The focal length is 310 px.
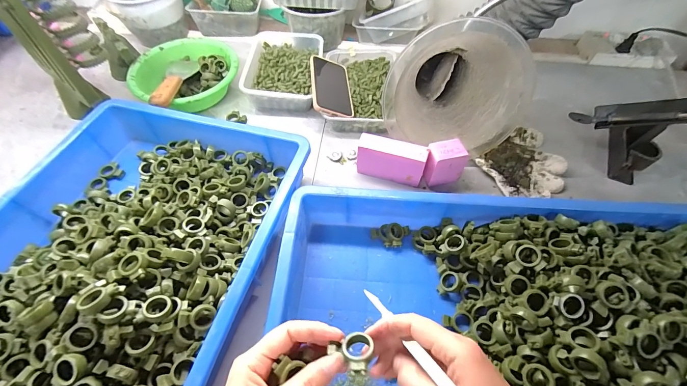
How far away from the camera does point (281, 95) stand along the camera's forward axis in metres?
0.59

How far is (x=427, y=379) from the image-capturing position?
0.786ft

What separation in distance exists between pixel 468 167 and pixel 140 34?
76.9 centimetres

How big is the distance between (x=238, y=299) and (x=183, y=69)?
21.47 inches

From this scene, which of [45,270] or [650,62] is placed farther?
[650,62]

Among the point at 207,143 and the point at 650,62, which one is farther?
the point at 650,62

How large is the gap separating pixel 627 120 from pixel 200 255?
68.9 cm

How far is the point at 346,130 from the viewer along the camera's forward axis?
0.59 m

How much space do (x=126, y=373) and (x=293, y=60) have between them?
1.904 feet

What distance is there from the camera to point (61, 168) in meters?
0.47

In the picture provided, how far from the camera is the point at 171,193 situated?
1.523 feet

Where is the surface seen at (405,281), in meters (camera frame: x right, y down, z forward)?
(0.086, 0.122, 0.429)

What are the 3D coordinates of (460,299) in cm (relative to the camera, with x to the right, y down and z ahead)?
(15.4, 14.0, 40.7)

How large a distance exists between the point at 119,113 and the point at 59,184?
143mm

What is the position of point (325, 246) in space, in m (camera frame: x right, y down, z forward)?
(-0.026, 0.078, 0.455)

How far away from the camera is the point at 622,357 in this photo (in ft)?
0.99

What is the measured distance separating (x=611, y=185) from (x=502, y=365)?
0.41 metres

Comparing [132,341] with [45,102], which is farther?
[45,102]

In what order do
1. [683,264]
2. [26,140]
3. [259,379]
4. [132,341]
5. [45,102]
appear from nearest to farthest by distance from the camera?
[259,379], [132,341], [683,264], [26,140], [45,102]

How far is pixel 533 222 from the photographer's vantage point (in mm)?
404

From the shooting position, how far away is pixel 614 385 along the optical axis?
0.960 ft

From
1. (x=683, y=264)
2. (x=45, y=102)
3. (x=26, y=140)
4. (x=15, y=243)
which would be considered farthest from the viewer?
(x=45, y=102)

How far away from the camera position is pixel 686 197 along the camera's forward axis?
1.688ft
